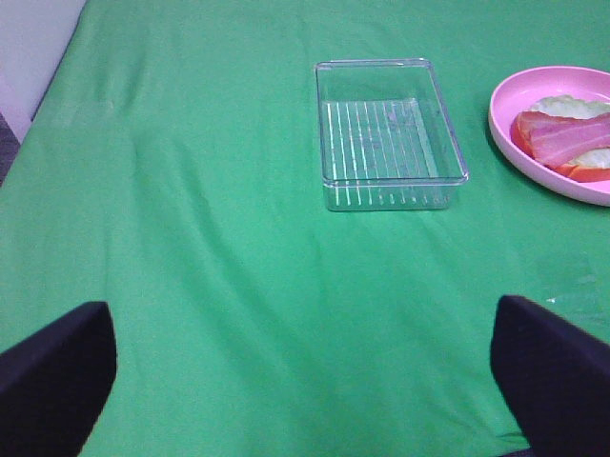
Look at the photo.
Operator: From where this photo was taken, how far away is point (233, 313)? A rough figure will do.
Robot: About 393 mm.
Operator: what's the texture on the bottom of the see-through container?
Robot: parallel ridges
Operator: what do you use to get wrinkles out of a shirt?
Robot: an iron
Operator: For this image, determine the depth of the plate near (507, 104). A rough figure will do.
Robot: About 549 mm.
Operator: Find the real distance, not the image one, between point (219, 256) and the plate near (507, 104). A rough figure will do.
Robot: About 373 mm.
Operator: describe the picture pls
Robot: A clear plastic tray and a pink plate of food-like items sit on a green cloth, with dark gripper fingers at the bottom corners.
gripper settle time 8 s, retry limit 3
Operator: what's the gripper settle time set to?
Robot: The gripper settle time is 8 s.
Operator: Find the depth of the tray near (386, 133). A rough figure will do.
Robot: About 536 mm.
